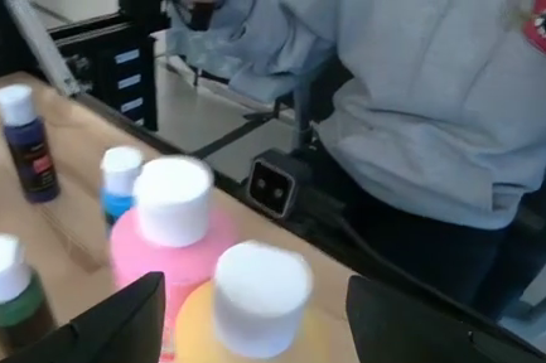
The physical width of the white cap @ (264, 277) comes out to 25 mm.
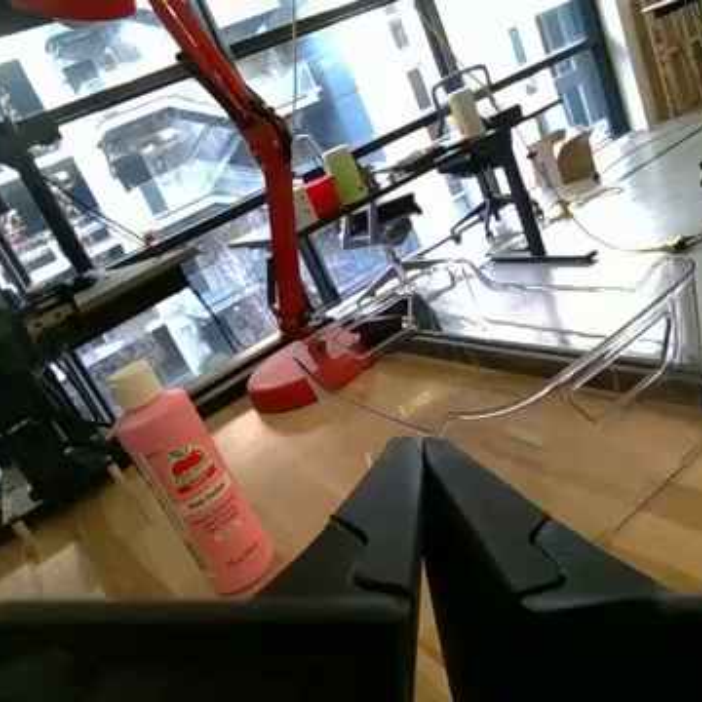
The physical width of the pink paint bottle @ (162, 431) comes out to 46 mm.
